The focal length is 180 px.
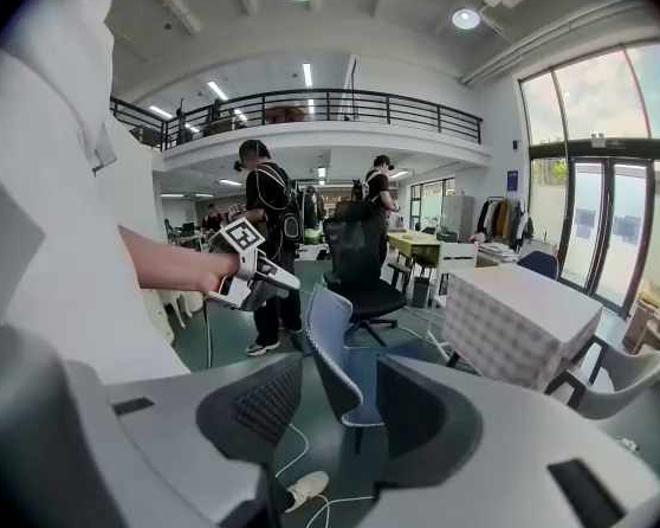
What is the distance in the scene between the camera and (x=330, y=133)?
121.42 inches

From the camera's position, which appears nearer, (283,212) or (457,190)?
(283,212)

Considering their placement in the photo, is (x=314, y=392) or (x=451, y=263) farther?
(x=451, y=263)

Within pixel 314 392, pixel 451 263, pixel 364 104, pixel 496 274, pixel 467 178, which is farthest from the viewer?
pixel 467 178

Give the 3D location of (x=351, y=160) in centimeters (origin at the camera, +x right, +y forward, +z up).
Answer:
(55.3, 434.1, 273.9)

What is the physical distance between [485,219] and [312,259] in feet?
13.591

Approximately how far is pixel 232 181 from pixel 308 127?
3.210 metres

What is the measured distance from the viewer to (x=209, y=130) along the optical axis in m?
3.240

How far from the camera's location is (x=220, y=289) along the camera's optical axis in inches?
11.38

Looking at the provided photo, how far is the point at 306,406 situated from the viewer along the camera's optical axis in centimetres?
91.5

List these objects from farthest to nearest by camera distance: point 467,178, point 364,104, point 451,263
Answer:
point 467,178, point 364,104, point 451,263

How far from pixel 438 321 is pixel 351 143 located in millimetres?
3428

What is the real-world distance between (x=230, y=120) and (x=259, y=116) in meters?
0.699

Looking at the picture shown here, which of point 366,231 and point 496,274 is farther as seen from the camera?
point 366,231

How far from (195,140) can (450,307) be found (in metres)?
5.203

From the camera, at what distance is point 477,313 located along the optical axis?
2.224 ft

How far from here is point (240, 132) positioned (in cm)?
301.4

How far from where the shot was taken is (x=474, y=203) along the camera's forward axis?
12.778 feet

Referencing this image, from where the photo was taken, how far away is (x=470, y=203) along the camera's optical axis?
12.881 feet

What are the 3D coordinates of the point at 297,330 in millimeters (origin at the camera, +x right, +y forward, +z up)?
(-313, 1625, -634)

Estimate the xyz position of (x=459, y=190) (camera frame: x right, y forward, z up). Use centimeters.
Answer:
(385.5, 441.7, 226.5)

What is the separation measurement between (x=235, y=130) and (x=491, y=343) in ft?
15.615

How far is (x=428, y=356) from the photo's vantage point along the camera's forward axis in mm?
1186
